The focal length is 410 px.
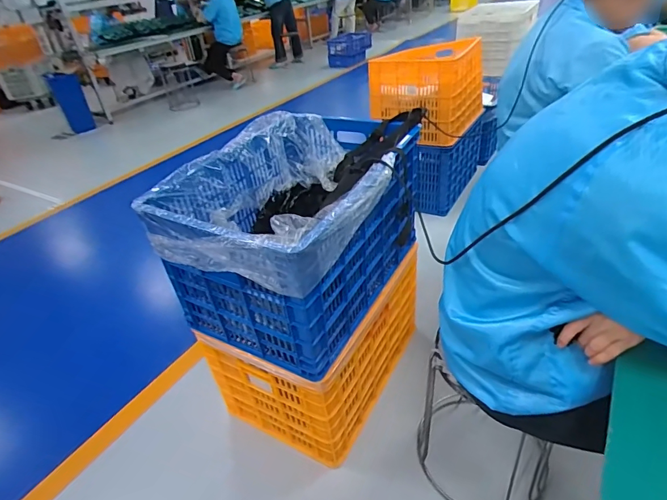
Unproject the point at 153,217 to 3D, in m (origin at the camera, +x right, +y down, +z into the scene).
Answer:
(-0.372, -0.067, 0.850)

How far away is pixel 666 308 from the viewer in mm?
441

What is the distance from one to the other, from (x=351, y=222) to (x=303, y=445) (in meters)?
0.723

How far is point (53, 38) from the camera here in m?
2.062

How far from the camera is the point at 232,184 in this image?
1.128 metres

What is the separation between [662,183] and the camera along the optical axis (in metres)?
0.403

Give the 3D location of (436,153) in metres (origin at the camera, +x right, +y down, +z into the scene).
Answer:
(0.499, -0.468, 1.995)

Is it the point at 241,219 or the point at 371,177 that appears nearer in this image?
the point at 371,177

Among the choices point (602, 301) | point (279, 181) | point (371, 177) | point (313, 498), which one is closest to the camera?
point (602, 301)

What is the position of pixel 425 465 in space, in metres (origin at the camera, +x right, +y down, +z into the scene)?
(0.262, 0.611, 1.169)

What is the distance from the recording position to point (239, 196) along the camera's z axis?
1.166 meters

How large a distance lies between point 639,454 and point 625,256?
20.8 cm

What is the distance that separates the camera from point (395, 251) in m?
1.232

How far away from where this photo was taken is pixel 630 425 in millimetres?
462

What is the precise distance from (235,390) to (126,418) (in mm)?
361

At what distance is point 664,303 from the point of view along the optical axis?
44.1 centimetres

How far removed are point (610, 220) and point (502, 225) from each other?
13.6 cm

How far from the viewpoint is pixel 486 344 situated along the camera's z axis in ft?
2.134

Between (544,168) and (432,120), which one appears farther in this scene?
(432,120)

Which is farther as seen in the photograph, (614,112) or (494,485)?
(494,485)

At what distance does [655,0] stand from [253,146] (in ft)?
3.619

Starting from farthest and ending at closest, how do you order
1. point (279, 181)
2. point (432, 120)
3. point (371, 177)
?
point (432, 120) > point (279, 181) > point (371, 177)

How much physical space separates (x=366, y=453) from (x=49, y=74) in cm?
229.2
